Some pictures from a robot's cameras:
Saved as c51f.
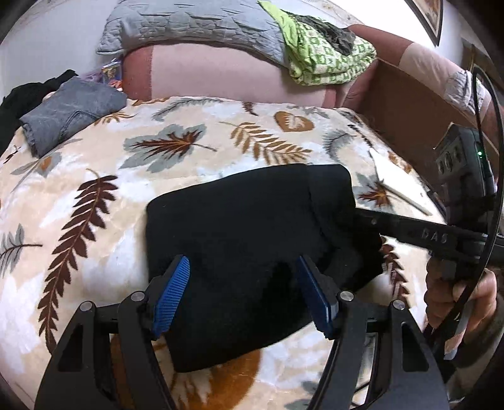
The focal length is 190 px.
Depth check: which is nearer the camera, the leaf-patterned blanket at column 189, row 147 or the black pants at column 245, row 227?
black pants
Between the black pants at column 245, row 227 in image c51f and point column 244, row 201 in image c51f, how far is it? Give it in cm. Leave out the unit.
2.4
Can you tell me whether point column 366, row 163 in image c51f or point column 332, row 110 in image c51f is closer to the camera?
point column 366, row 163 in image c51f
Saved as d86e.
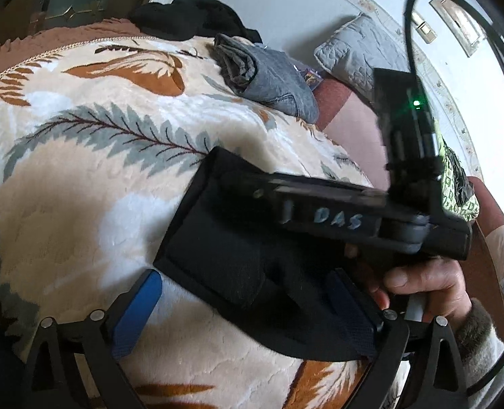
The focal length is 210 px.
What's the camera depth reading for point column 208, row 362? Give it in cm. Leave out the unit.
9.3
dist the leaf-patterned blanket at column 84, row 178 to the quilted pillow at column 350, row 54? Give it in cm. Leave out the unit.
66.5
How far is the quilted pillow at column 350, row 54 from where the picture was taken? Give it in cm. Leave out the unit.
43.8
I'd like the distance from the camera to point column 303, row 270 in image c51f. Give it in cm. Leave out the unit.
10.2
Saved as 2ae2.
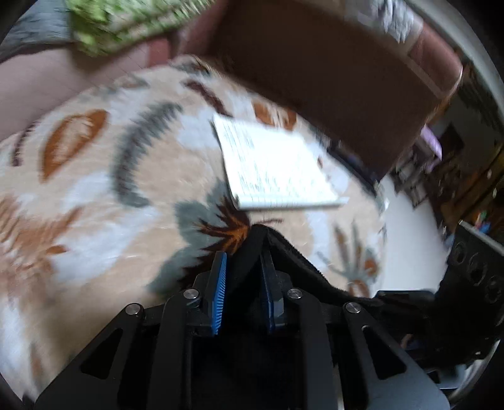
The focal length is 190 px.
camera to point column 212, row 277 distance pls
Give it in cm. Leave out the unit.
9.1
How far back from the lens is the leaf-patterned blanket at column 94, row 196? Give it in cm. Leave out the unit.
16.8
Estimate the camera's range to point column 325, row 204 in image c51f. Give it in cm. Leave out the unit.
16.4
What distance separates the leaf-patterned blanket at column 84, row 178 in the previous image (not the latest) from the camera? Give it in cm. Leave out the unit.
10.3
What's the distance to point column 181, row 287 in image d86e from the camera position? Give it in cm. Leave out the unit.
11.1
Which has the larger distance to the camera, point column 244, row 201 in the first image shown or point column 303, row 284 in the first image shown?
point column 244, row 201 in the first image shown
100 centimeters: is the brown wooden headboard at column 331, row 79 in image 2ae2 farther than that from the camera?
no
